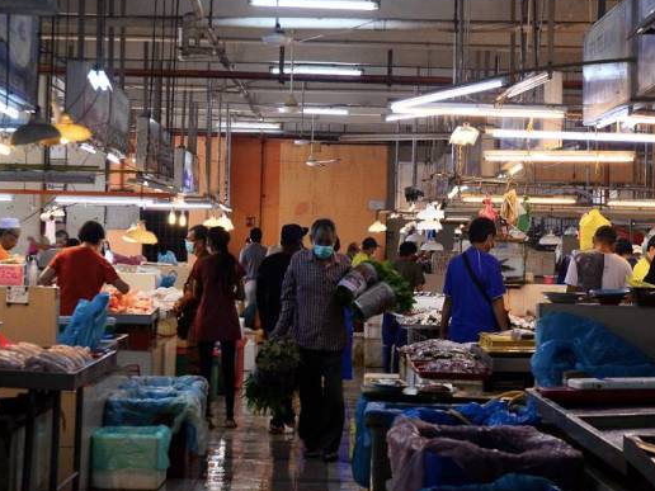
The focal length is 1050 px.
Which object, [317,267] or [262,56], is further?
[262,56]

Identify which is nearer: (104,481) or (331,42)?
(104,481)

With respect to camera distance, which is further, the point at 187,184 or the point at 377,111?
the point at 377,111

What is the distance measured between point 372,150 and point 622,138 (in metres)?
19.7

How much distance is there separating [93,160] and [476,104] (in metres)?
17.3

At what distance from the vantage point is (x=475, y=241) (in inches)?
325

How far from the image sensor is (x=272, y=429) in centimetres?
995

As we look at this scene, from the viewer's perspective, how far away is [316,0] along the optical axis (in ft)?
40.2

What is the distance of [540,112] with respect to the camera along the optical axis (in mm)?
8405

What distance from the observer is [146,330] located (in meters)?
9.81

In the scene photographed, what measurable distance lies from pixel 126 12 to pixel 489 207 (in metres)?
6.02

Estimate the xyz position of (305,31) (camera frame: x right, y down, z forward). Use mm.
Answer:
(-342, -3301, 16124)

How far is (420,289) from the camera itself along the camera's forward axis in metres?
16.6

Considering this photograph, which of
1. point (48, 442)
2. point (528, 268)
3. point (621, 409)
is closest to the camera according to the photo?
point (621, 409)

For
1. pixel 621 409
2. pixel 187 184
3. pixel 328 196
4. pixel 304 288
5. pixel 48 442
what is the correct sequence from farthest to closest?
1. pixel 328 196
2. pixel 187 184
3. pixel 304 288
4. pixel 48 442
5. pixel 621 409

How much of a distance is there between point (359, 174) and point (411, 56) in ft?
33.8

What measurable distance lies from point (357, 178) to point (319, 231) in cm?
2062

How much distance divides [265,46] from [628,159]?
7.54m

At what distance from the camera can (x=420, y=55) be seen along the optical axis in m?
18.6

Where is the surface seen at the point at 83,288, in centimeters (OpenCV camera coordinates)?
(-206, 36, 882)

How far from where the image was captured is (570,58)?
56.9 ft

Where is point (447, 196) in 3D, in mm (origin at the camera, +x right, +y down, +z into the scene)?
(1985, -819, 17370)

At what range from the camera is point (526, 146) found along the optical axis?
12256mm
